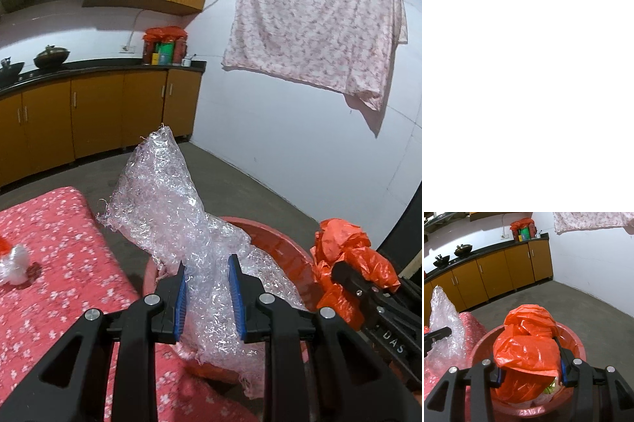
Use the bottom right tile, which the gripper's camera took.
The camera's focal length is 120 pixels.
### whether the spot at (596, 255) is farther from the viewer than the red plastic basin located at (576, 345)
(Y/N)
Y

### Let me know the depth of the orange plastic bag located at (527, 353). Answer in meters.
0.081 meters

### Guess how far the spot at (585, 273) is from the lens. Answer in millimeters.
1225 millimeters

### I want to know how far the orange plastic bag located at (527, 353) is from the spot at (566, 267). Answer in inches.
66.5 inches

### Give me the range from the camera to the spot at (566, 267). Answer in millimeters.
1501 millimeters

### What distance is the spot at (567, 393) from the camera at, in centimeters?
15.7 centimeters

